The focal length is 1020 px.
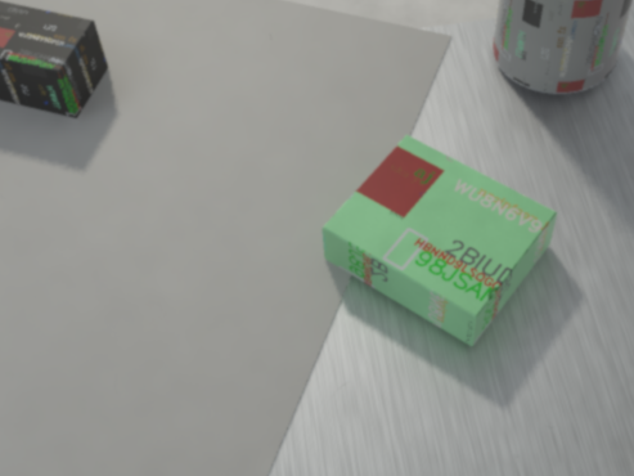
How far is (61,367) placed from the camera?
1.688 ft

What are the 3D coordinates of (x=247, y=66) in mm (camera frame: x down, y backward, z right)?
(-105, -630, -43)

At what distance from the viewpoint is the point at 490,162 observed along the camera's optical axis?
577mm

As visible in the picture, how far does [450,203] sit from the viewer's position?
1.719 feet

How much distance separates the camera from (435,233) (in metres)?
0.514

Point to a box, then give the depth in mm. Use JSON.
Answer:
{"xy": [439, 238], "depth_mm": 512}

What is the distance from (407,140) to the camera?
550 millimetres

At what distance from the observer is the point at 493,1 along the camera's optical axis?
1.667 m

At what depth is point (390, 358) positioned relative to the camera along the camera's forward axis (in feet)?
1.668

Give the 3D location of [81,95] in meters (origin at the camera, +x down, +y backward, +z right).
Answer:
(-0.085, -0.610, -0.140)

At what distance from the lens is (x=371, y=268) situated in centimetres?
51.7

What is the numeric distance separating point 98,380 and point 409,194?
18.4 centimetres
